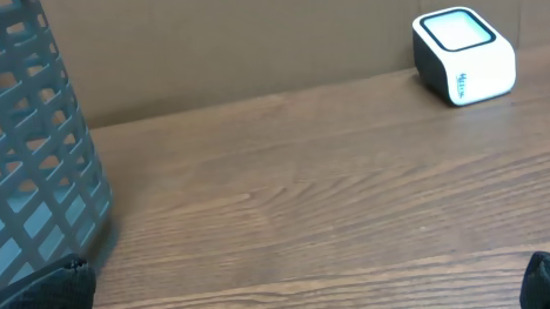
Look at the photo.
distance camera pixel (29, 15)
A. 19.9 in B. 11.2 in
B
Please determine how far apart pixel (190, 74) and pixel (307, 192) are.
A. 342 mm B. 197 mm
A
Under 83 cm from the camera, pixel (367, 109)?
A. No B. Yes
B
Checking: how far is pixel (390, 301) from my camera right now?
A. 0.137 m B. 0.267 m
B
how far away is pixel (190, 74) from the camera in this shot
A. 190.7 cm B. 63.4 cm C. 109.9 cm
B
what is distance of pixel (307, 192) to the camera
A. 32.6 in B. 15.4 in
B
